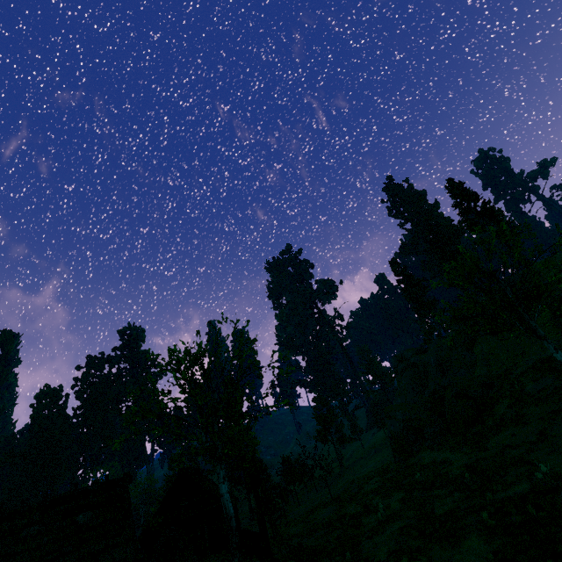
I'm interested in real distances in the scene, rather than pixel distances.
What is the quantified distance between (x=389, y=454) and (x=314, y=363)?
145 ft

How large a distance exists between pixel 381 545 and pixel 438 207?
6708 centimetres

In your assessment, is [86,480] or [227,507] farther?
[86,480]

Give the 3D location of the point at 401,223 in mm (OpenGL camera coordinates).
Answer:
(28091, 13381, -65375)

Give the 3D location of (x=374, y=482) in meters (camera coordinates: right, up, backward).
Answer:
(8.48, -18.27, -25.47)

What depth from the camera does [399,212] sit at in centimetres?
7069

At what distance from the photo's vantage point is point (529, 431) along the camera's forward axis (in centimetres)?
1584

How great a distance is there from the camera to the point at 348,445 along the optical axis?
238 ft

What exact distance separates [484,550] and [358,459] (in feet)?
135

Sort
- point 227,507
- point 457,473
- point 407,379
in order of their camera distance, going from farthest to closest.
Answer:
point 407,379 > point 227,507 > point 457,473

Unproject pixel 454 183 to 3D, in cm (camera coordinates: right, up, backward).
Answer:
(2532, 1417, -4103)

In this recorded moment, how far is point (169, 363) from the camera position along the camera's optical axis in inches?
880

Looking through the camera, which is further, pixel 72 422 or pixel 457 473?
pixel 72 422

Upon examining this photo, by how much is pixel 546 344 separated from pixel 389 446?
34.3 meters

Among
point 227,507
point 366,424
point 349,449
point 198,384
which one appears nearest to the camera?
point 227,507

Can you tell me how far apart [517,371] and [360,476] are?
1942 cm

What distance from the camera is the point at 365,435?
2726 inches

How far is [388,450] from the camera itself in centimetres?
4000

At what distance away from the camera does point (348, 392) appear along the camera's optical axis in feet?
234

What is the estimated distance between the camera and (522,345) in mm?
27422

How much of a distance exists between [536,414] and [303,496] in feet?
163

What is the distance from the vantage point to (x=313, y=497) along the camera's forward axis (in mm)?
39469
